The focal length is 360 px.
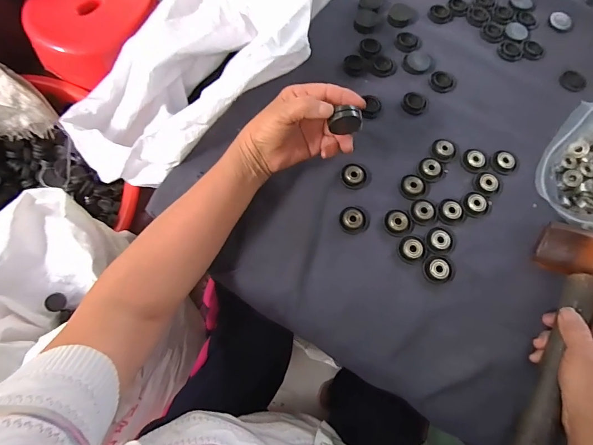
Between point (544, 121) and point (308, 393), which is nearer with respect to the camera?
point (544, 121)

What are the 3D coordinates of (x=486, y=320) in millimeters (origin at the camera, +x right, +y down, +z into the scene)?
(210, 109, 402)

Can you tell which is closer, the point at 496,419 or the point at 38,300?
the point at 496,419

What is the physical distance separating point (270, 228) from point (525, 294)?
301mm

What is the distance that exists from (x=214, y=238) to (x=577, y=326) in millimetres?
366

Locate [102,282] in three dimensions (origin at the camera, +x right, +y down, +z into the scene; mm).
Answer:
(-181, 56, 333)

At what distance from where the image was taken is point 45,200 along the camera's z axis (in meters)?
0.622

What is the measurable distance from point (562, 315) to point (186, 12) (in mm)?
643

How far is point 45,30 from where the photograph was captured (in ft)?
2.771

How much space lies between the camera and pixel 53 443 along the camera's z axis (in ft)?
0.694

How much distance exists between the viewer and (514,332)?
39.7 centimetres

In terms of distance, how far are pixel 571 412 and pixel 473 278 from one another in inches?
5.76

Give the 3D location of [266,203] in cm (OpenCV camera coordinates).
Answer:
(-3.6, -2.2, 42.0)

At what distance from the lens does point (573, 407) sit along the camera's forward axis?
0.324 metres

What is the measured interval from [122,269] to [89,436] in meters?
0.142

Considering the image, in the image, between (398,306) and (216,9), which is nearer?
(398,306)

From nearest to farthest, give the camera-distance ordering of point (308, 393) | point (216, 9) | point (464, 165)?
point (464, 165) < point (216, 9) < point (308, 393)

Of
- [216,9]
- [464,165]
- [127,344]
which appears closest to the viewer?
[127,344]

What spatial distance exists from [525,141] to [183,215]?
1.460 feet

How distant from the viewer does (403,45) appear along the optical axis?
0.524 m

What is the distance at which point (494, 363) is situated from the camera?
1.264 feet

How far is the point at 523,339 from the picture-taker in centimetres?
39.3

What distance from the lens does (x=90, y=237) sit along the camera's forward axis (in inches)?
20.03
